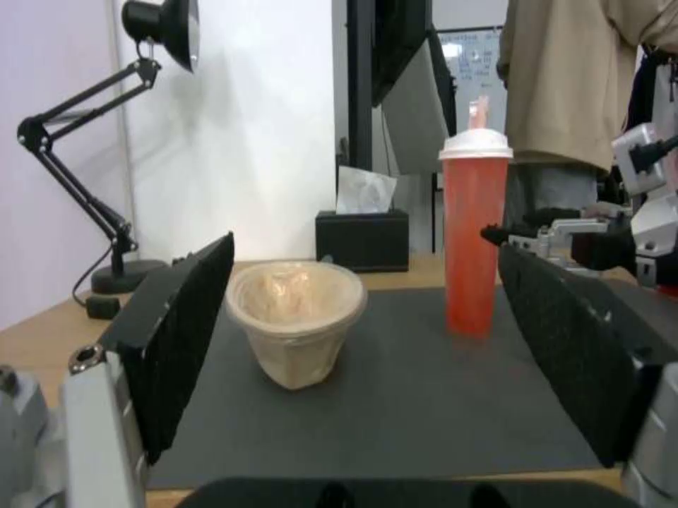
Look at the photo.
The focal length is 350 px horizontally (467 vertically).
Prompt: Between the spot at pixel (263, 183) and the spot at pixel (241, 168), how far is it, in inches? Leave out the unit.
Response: 2.4

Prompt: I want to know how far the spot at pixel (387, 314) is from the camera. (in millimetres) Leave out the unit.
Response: 523

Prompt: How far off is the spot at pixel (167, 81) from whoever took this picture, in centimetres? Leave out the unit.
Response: 83.9

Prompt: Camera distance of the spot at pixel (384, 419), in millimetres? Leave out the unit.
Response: 310

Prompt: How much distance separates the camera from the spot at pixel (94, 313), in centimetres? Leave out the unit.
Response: 54.4

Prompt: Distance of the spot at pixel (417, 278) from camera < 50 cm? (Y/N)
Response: N

